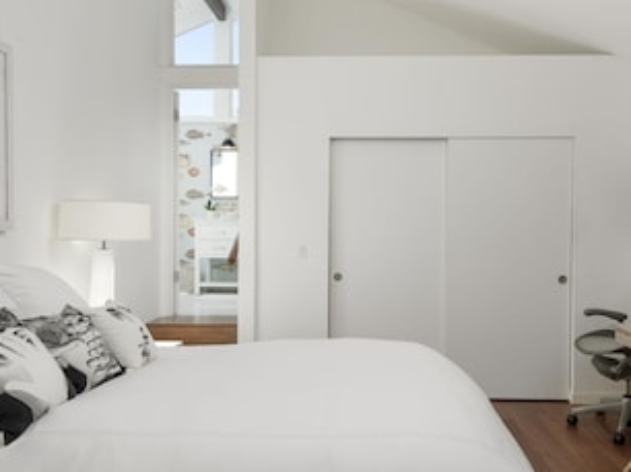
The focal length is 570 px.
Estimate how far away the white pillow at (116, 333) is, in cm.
209.2
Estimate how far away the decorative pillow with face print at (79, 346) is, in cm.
176.1
